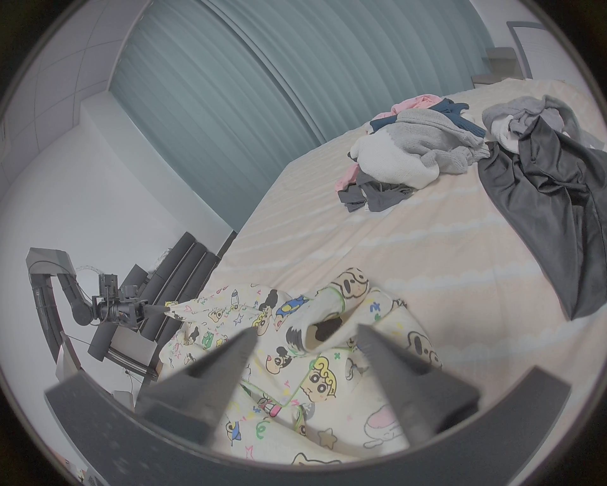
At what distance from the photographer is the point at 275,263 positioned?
360mm

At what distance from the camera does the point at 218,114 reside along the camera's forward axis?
113.0cm

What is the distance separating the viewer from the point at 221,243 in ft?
6.73

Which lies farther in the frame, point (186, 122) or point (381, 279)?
point (186, 122)

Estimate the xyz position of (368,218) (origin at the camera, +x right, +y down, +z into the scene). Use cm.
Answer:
(12.0, -4.5, 28.3)

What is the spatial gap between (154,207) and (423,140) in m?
2.20

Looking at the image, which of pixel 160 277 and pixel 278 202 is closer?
pixel 278 202

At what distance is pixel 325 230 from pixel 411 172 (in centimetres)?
19.3

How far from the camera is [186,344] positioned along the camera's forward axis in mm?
294

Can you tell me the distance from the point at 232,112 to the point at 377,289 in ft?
5.46

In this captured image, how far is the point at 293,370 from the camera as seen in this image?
0.537ft

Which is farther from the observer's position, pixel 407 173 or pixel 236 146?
pixel 236 146

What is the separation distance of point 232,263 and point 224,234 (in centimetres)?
181.2

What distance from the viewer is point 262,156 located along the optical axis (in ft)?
4.63

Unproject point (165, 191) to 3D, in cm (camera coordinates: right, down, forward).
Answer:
(-158.4, -59.7, 148.9)

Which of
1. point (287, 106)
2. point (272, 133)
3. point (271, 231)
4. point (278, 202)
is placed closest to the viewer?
point (271, 231)

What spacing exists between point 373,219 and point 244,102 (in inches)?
58.33

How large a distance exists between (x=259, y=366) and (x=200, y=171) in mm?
2038

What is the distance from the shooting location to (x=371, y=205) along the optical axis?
0.29 metres

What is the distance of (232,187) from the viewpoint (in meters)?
1.73

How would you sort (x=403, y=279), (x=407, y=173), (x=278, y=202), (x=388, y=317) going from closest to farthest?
1. (x=388, y=317)
2. (x=403, y=279)
3. (x=407, y=173)
4. (x=278, y=202)

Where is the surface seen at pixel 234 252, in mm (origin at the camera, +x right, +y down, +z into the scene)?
(-255, 33, 582)

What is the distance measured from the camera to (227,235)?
2.15 meters
